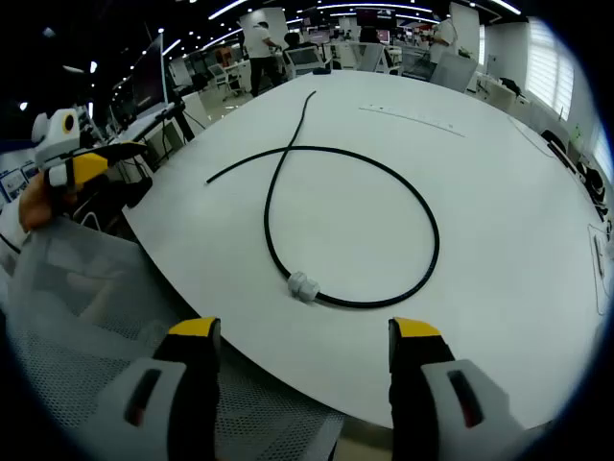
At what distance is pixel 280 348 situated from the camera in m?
0.175

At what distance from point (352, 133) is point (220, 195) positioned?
11.32 inches

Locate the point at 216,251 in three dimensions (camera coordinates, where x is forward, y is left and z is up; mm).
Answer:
(256, 124, -27)

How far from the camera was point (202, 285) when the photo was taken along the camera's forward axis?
22.8 cm

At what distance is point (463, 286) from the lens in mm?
172

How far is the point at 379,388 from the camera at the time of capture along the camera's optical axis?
0.443 feet

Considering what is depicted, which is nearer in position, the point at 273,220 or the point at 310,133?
the point at 273,220

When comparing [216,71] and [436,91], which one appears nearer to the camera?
[436,91]

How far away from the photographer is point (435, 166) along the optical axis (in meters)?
0.288

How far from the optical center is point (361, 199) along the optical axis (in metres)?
0.268

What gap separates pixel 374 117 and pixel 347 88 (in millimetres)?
296

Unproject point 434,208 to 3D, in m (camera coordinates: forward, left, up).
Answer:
(0.239, -0.177, 0.031)

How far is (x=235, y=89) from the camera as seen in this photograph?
3.442m

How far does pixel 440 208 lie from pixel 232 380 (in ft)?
1.096

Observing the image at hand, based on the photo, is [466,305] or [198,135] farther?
[198,135]

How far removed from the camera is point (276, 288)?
8.42 inches

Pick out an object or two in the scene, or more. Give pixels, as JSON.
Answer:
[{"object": "small white cable gland", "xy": [304, 286]}]

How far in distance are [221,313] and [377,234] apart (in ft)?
0.678
